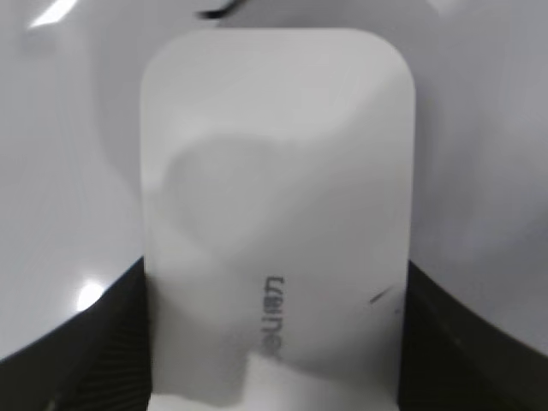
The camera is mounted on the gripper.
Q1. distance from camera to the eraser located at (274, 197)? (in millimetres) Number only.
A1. 93

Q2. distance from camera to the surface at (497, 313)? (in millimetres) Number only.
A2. 136

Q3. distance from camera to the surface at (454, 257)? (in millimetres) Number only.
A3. 133

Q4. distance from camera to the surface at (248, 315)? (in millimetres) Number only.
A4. 97

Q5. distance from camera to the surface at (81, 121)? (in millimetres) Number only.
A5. 128

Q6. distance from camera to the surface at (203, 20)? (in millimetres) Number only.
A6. 119

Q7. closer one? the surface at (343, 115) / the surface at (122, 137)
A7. surface at (343, 115)

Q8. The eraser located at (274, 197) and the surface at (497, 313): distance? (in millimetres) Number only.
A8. 92

